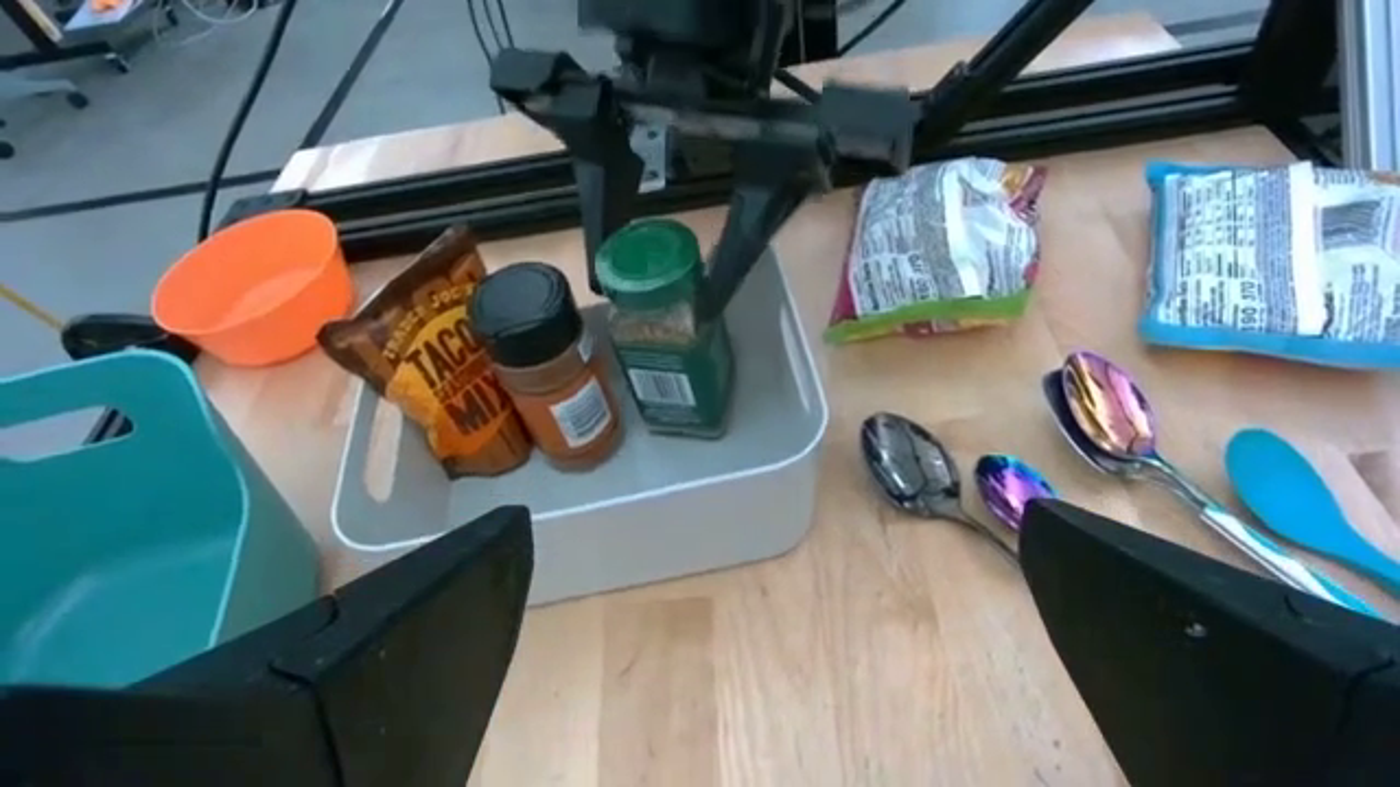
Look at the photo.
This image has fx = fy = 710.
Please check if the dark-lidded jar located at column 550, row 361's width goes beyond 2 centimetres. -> Yep.
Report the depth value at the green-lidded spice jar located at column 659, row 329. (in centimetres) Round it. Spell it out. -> Thirty centimetres.
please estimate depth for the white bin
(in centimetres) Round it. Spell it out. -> Twenty-eight centimetres.
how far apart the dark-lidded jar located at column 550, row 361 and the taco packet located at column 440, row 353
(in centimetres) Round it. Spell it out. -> Five centimetres.
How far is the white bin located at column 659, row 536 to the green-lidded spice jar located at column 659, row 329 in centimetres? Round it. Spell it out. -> Nine centimetres.
